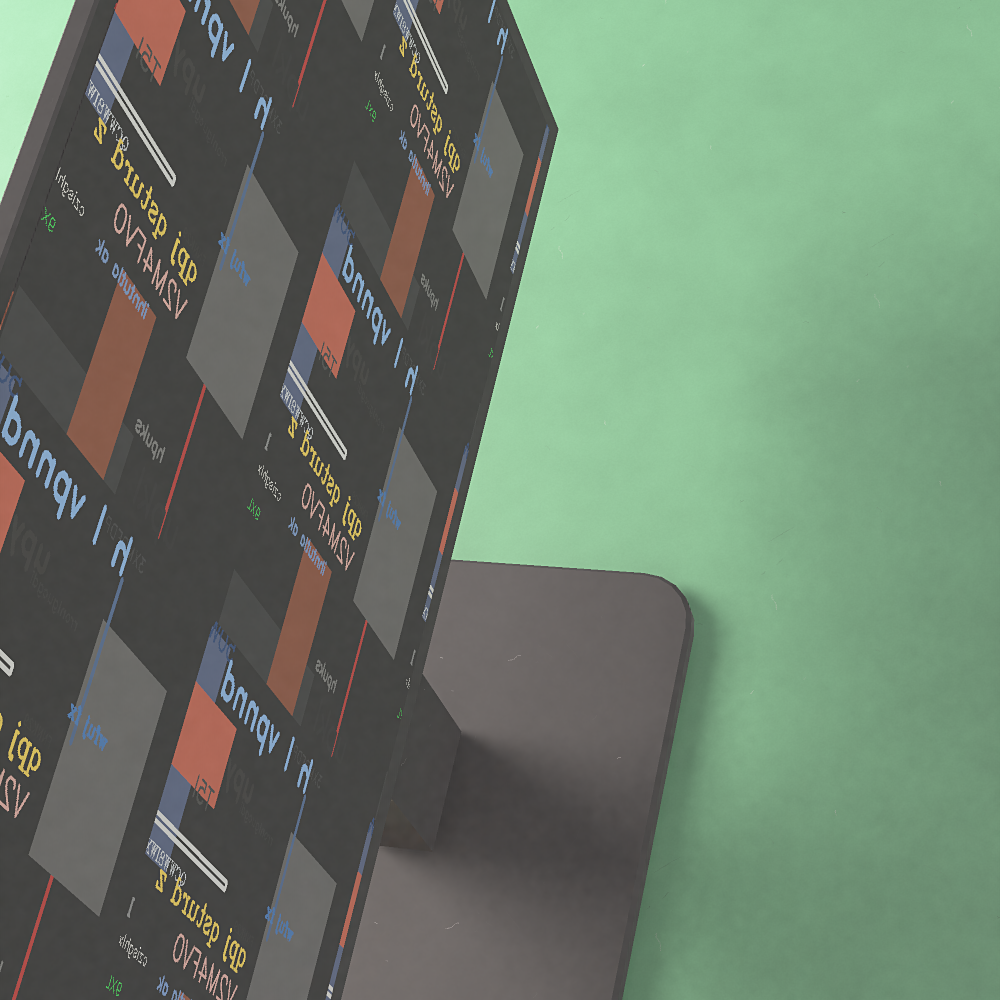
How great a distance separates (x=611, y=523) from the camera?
1100 millimetres

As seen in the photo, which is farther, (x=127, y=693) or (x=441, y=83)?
(x=441, y=83)

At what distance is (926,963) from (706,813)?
0.364 ft

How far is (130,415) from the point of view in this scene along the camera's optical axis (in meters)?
0.740

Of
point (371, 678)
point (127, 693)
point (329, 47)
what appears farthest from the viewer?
point (371, 678)

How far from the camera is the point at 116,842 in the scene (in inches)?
29.42

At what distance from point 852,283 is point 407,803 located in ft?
1.060

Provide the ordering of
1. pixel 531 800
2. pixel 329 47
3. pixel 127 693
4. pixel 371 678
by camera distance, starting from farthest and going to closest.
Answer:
pixel 531 800
pixel 371 678
pixel 329 47
pixel 127 693

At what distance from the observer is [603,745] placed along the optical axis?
3.396 ft

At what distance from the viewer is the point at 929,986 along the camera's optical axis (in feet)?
3.142

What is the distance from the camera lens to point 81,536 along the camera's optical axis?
0.716m

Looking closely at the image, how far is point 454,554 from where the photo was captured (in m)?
1.114

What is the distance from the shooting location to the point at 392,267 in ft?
3.042

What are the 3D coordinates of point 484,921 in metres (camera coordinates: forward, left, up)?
(1.010, 0.006, -0.172)

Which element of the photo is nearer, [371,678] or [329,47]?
[329,47]

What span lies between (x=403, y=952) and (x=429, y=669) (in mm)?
128

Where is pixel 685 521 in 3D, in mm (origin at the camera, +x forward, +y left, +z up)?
(1090, -82, -9)

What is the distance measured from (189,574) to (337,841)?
0.547 ft

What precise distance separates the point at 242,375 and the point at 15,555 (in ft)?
0.488

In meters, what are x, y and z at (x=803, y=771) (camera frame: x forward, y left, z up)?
(1.016, -0.125, -0.111)

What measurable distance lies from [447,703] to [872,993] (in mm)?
222

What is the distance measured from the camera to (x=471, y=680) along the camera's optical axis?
1067 mm
